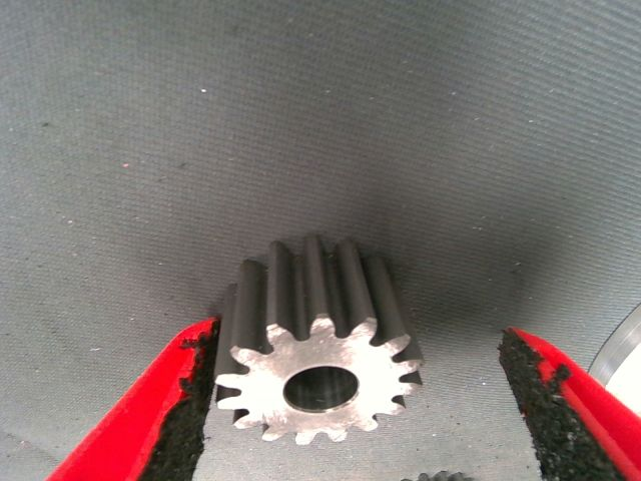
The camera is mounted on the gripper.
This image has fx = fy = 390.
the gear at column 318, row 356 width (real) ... 39 mm
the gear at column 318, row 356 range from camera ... 70 mm
